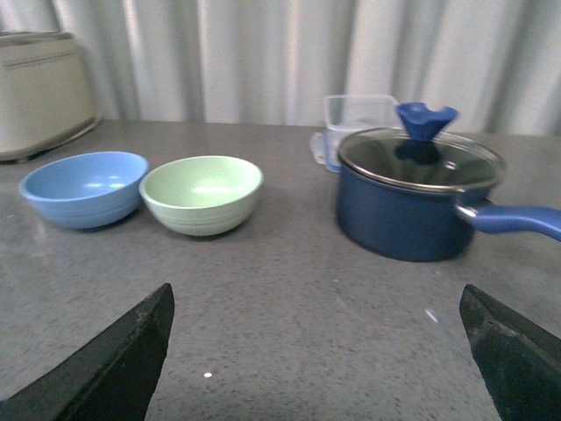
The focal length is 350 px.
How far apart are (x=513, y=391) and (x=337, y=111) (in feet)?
2.317

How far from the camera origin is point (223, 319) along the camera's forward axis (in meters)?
0.292

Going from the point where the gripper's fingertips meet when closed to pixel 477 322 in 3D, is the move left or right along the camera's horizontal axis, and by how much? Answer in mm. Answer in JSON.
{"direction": "right", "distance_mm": 44}

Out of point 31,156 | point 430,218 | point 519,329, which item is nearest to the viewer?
point 519,329

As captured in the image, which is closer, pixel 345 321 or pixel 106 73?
pixel 345 321

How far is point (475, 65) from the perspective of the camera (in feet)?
2.181

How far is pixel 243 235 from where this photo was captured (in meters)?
0.398

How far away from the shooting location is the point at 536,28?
0.655 m

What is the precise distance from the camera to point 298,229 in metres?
0.410

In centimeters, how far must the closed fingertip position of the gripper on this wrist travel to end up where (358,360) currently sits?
18.7

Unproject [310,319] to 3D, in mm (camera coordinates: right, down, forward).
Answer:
(25, 88, 293)

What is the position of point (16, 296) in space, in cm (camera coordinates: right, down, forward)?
(-24.0, 7.4, 31.3)

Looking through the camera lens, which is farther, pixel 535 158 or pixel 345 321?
pixel 535 158

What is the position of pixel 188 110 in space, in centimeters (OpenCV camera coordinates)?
(-20.8, -23.6, 78.5)

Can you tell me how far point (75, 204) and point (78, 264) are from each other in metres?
0.061

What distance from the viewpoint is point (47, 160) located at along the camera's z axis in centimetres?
58.8

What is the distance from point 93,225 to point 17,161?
12.61 inches

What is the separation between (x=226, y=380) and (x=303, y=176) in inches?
13.70

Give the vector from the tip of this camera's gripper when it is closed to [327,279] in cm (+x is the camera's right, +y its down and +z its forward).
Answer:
(3.7, 4.0, 23.6)

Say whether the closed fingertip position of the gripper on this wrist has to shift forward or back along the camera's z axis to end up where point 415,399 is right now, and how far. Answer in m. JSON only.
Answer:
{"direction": "forward", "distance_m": 0.133}

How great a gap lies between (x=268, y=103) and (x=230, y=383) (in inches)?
25.42

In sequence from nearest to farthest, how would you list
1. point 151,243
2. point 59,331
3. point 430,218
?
point 59,331 < point 430,218 < point 151,243

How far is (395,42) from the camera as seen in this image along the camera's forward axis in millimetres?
659

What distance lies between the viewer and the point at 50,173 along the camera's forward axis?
425mm

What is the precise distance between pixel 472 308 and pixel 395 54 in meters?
0.691

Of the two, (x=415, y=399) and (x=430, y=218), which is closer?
(x=415, y=399)

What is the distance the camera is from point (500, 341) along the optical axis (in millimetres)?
84
